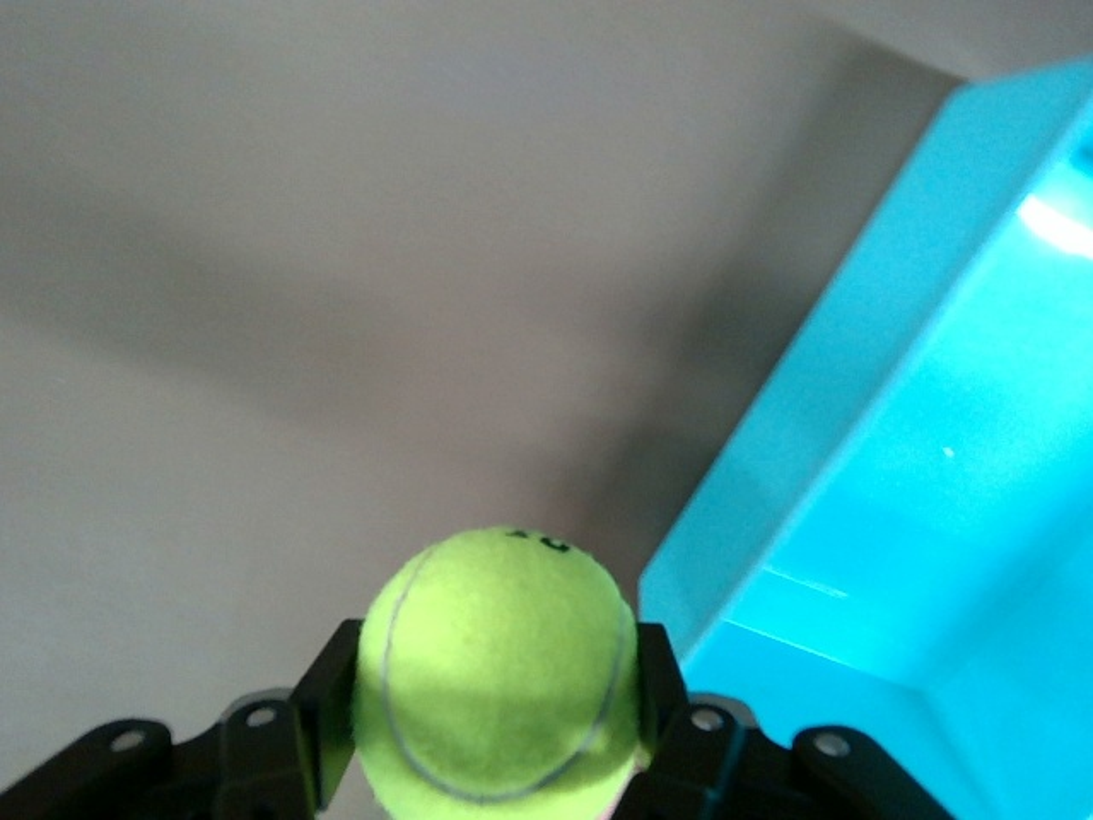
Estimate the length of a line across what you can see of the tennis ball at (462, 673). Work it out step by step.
Physical size: about 5.6 cm
Opposite edges: (357, 673), (636, 673)
Size in the image = 636 - 357 = 279 px
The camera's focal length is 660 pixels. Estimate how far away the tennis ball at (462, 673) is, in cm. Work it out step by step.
Depth = focal length * physical size / size in the image = 660 * 5.6 / 279 = 13.2 cm
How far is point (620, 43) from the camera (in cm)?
27.3
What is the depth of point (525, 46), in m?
0.273
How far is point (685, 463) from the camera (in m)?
0.359
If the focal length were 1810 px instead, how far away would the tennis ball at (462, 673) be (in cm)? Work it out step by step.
Depth = focal length * physical size / size in the image = 1810 * 5.6 / 279 = 36.3 cm
